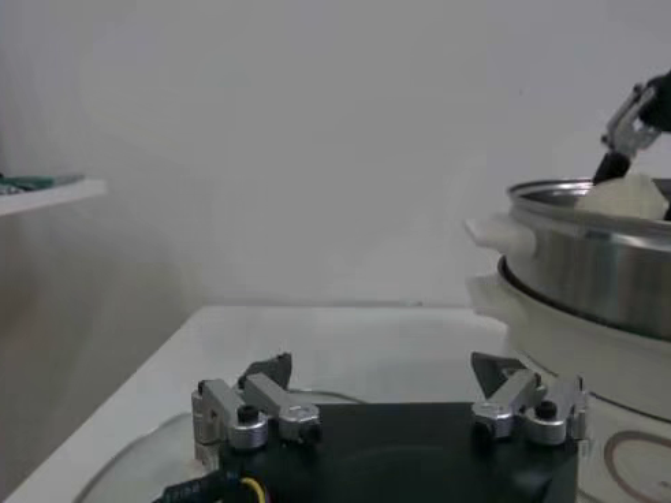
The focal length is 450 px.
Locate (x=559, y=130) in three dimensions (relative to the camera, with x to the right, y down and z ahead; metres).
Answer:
(0.321, -0.173, 0.625)

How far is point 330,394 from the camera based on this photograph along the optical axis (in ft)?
1.558

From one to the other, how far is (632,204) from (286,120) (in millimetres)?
477

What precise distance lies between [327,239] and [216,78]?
0.937 feet

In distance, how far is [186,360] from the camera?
0.566m

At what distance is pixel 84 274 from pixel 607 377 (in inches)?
30.01

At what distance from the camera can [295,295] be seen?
2.401 feet

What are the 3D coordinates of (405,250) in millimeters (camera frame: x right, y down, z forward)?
(109, -1, 694)

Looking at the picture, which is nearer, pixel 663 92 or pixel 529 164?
pixel 663 92

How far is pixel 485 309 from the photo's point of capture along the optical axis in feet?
1.214

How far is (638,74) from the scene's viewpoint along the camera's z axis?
59.5cm

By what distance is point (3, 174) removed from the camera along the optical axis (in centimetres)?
72.7

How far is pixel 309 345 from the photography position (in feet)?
1.939

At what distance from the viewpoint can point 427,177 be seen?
26.08 inches

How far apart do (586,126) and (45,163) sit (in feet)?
2.685

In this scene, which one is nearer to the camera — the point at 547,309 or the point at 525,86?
the point at 547,309

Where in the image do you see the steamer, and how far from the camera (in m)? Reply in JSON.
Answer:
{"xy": [656, 279], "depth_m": 0.258}
